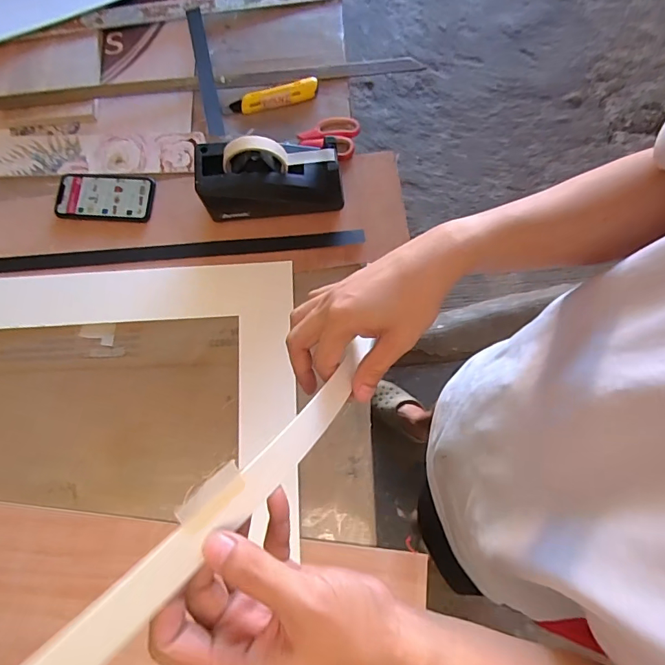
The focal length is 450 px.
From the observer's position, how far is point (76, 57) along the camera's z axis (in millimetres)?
768

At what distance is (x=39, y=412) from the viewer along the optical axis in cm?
62.8

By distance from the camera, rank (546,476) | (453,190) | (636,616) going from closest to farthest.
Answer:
(636,616) → (546,476) → (453,190)

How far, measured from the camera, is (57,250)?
68.5 centimetres

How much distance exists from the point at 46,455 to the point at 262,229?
44.1 cm

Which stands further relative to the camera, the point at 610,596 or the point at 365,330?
the point at 365,330

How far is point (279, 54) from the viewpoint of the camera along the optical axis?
774 mm

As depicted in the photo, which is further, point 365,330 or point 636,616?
point 365,330

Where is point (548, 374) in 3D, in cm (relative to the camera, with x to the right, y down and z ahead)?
(17.5, 3.4, 36.6)

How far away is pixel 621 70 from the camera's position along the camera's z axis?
5.447ft

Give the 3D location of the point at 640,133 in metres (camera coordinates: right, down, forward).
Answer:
(1.061, -0.685, 1.567)

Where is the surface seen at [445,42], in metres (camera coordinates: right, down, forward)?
(0.427, -1.098, 1.717)

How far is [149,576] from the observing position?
0.699 feet

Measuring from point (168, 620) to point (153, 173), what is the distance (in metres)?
0.670

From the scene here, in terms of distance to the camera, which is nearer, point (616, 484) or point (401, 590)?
point (616, 484)

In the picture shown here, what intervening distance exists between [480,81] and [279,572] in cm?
184.3

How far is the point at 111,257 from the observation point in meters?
0.682

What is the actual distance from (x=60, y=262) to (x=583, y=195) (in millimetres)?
694

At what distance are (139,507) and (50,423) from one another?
0.177 m

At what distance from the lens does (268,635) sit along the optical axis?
221 mm

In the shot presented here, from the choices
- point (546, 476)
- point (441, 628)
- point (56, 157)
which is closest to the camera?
point (441, 628)

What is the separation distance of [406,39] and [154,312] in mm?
1613

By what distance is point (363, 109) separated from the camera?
1.627 meters
